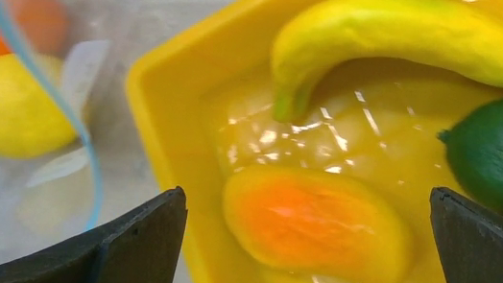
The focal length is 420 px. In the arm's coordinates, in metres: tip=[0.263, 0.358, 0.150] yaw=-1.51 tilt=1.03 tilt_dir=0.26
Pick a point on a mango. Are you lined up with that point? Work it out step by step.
Mango: at (312, 224)
Going straight down, the gripper lands at: (355, 208)
Error right in the image ≈ -0.023 m
Error up in the image ≈ -0.008 m
Image right, in the arm's axes = (cos(yaw), sin(yaw)) = (cos(-1.51), sin(-1.51)) = (0.061, -0.998)
Image up, in the arm's axes = (-sin(yaw), cos(yaw)) = (0.998, 0.061)
Move = error right * image right + error up * image up = -0.023 * (0.061, -0.998) + (-0.008) * (0.998, 0.061) = (-0.009, 0.022) m
Goal = tip + move = (0.263, 0.358) + (-0.009, 0.022) = (0.254, 0.380) m
Distance to move = sqrt((-0.009)^2 + 0.022^2) = 0.024 m
Lined up (within 0.02 m)? 0.024 >= 0.02, so no
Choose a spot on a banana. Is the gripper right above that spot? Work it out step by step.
Banana: at (425, 30)
Going straight down, the gripper lands at: (355, 208)
Error right in the image ≈ 0.041 m
Error up in the image ≈ 0.086 m
Image right, in the arm's axes = (cos(yaw), sin(yaw)) = (cos(-1.51), sin(-1.51)) = (0.061, -0.998)
Image up, in the arm's axes = (-sin(yaw), cos(yaw)) = (0.998, 0.061)
Move = error right * image right + error up * image up = 0.041 * (0.061, -0.998) + 0.086 * (0.998, 0.061) = (0.088, -0.036) m
Goal = tip + move = (0.263, 0.358) + (0.088, -0.036) = (0.351, 0.322) m
Distance to move = sqrt(0.088^2 + (-0.036)^2) = 0.095 m
Lined up (within 0.02 m)? 0.095 >= 0.02, so no
